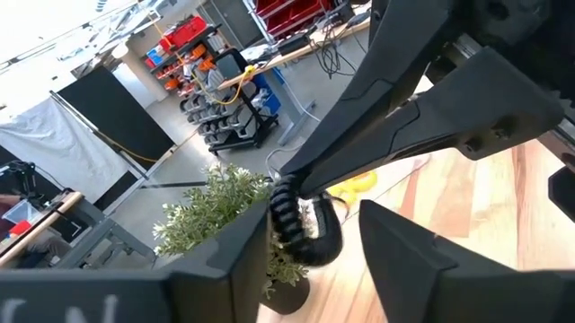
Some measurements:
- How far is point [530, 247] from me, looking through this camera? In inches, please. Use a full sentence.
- The range from the camera to point [530, 247] is 12.0 inches.
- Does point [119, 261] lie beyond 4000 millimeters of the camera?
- No.
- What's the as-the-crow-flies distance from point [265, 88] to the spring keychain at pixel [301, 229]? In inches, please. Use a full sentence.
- Taking depth into account, point [265, 88] and the spring keychain at pixel [301, 229] are 136.9 inches apart.
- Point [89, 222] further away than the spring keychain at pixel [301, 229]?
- Yes.
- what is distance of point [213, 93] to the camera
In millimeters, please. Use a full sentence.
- Point [213, 93] lies at roughly 2817 millimeters from the camera.
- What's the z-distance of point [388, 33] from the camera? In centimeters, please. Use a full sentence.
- The range from the camera to point [388, 33] is 9.8 centimeters.
